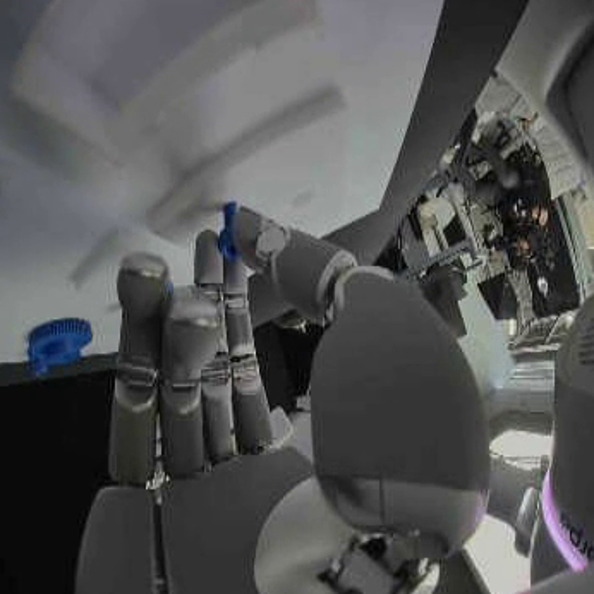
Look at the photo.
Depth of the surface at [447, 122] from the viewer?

approx. 141 millimeters

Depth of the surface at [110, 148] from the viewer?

approx. 62 millimeters

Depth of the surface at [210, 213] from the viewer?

approx. 123 millimeters

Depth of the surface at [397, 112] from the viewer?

approx. 116 millimeters

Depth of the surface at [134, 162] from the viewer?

approx. 74 millimeters

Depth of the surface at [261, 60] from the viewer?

approx. 65 millimeters

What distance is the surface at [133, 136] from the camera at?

approx. 65 millimeters

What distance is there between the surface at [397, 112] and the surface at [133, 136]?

approx. 137 millimeters

